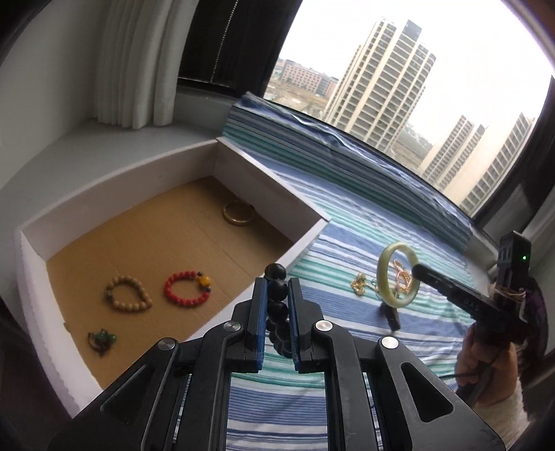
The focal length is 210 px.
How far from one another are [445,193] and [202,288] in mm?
1143

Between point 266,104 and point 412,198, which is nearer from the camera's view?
point 266,104

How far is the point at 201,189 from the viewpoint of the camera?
470 millimetres

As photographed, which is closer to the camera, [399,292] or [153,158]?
[153,158]

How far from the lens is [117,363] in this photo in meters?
0.19

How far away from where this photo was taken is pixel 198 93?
0.63 metres

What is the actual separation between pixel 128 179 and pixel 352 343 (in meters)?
0.41

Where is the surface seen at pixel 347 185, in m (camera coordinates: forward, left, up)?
(0.709, -0.244, 0.139)

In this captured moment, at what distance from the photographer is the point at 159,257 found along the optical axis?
32.7 centimetres

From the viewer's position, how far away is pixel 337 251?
19.20 inches

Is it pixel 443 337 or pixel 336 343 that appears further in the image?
pixel 443 337

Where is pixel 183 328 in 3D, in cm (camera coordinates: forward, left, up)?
(26.6, 13.7, -15.0)

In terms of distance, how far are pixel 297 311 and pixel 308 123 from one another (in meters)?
0.69

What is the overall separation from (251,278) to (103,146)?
603 mm

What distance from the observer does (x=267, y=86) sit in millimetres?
689

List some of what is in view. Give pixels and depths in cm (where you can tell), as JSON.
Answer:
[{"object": "white box", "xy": [242, 166], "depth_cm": 44.5}, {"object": "red bead bracelet", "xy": [188, 289]}, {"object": "gold bangle", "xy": [238, 214]}, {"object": "black bead bracelet", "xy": [275, 288]}, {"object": "tan bead bracelet", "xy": [127, 293]}]

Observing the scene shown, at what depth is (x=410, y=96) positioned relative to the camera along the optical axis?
618 millimetres

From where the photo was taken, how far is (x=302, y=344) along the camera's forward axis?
67 millimetres
